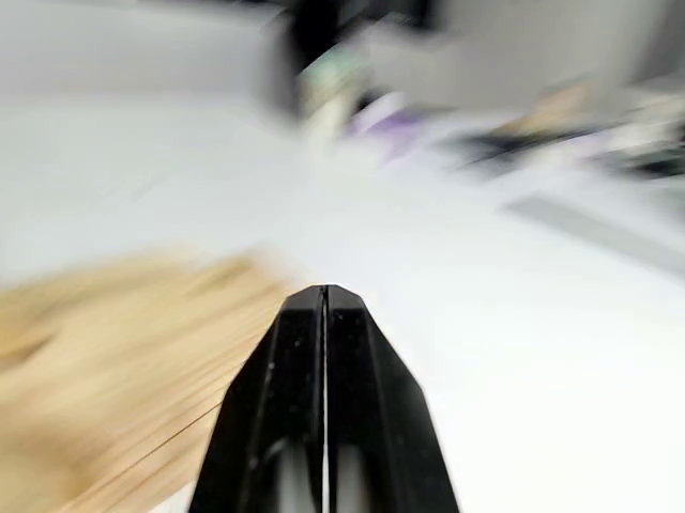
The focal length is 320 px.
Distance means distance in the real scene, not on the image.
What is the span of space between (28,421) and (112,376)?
4.2 cm

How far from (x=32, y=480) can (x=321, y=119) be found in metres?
0.66

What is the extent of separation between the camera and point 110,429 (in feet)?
0.56

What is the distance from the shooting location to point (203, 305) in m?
0.25

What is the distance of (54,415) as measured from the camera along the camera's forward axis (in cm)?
17.2

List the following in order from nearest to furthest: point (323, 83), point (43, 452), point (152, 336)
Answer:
point (43, 452)
point (152, 336)
point (323, 83)

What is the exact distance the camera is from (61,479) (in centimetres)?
14.9

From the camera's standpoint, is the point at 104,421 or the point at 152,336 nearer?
the point at 104,421

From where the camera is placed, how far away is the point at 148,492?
0.15 m

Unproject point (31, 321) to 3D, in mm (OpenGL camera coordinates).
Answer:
(-205, -31, -220)

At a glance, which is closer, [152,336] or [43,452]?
[43,452]

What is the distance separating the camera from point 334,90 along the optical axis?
0.62 meters

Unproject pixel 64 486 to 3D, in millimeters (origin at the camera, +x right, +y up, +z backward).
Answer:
(-123, -97, -147)

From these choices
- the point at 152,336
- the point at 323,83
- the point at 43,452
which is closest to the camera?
the point at 43,452

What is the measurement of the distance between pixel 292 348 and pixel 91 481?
0.16 meters

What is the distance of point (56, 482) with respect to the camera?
5.80 inches

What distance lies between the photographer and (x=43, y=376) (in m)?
0.19

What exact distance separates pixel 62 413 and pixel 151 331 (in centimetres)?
6.4

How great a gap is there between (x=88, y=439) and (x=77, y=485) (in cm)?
2.3

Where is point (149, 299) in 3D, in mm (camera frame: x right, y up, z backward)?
(-138, -18, -244)

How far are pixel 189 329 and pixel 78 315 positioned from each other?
0.08m

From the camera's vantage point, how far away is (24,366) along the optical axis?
19.3cm
